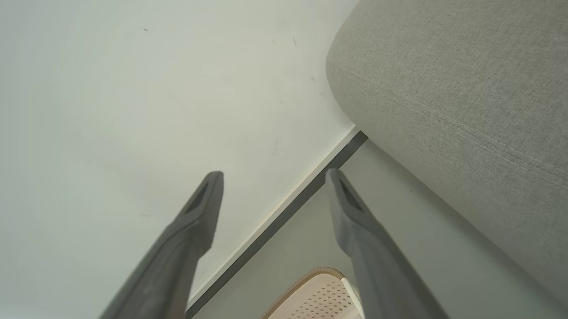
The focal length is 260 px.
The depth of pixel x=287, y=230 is 747 mm.
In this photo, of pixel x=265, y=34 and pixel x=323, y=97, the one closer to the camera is pixel x=265, y=34.
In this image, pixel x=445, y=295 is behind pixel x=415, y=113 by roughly 139 mm.
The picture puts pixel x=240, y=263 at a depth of 810 mm.
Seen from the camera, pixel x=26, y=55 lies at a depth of 449 mm.
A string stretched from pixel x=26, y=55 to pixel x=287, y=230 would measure 692 mm.
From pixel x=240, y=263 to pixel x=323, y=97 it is 575 mm.
